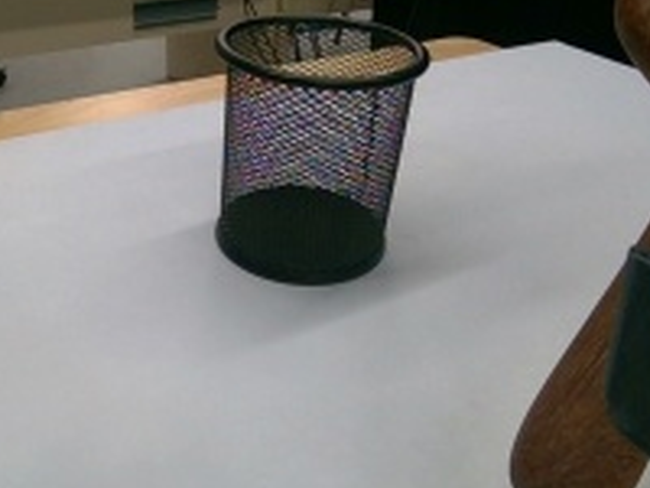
1. Could you tell me how far apart the spot at pixel 40,424 and the cup at 316,144 really are?
Just about 14.9 centimetres.
2. What's the depth to the spot at pixel 385,307?
It's about 31.5 centimetres away.
3. Estimate depth: the cup at 316,144.
Close to 28.7 centimetres.
4. Check whether the distance from the camera to the spot at pixel 580,339 is below 30 centimetres. Return a boolean.
true
5. Depth to the spot at pixel 609,105, please.
Maybe 55.5 centimetres.
6. Distance of the spot at pixel 271,323 relative to the spot at pixel 417,366?
6.1 centimetres
7. What's the distance to the spot at pixel 40,424 from the camera position?
Estimated at 23.3 centimetres.
8. Depth to the spot at pixel 417,366, please.
I'd estimate 28.5 centimetres.
